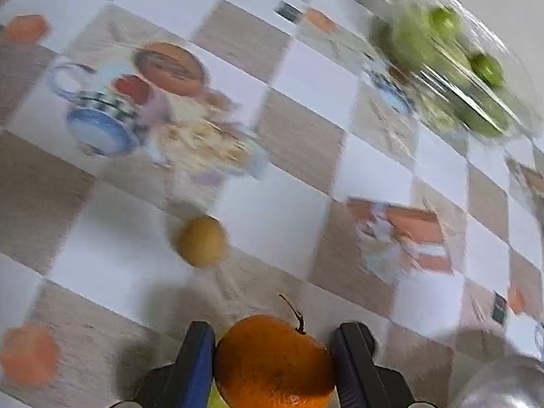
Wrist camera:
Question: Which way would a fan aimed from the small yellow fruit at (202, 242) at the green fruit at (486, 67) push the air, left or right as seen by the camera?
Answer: right

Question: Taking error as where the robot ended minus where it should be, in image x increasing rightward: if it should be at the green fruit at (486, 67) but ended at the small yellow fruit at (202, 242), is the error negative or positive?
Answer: negative

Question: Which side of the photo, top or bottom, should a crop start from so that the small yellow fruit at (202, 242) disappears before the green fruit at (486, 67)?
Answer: bottom

